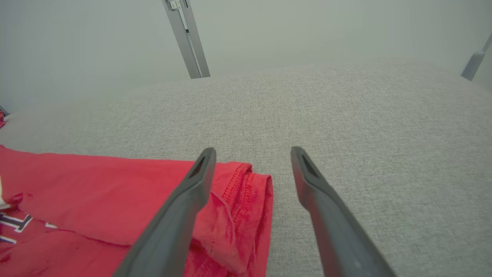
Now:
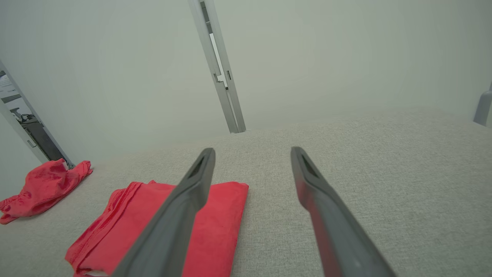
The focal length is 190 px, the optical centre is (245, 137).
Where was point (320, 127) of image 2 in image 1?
[288, 76]
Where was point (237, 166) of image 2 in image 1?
[171, 122]
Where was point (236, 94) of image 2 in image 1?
[197, 30]
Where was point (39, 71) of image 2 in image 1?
out of view
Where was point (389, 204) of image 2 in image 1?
[357, 187]
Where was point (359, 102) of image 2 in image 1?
[343, 50]
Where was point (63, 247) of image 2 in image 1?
out of view
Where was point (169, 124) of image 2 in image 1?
[115, 65]
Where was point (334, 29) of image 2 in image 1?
out of view
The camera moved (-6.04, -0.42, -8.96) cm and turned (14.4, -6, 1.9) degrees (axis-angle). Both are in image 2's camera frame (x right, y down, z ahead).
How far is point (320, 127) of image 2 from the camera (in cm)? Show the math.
Match in image 1: (288, 76)
Lens distortion: small
Without the rotation = (288, 76) rotated by (-14.4, 6, -1.9) degrees = (306, 123)
Shift in x = 306 - 320 = -14 px
Pixels from centre = 306 - 245 = 61 px
Depth = (focal length * move right - pixels from centre * move ahead) / shift = (190 * (-6.04) - 61 * (-8.96)) / (-14) = (-1147.6 - (-546.56)) / (-14) = -601.04 / (-14) = 42.9 cm
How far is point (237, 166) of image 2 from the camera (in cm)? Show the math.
Match in image 1: (171, 122)
Lens distortion: small
Without the rotation = (171, 122) rotated by (-14.4, 6, -1.9) degrees = (193, 172)
Shift in x = 193 - 237 = -44 px
Pixels from centre = 193 - 245 = -52 px
Depth = (focal length * move right - pixels from centre * move ahead) / shift = (190 * (-6.04) - (-52) * (-8.96)) / (-44) = (-1147.6 - 465.92) / (-44) = -1613.52 / (-44) = 36.7 cm
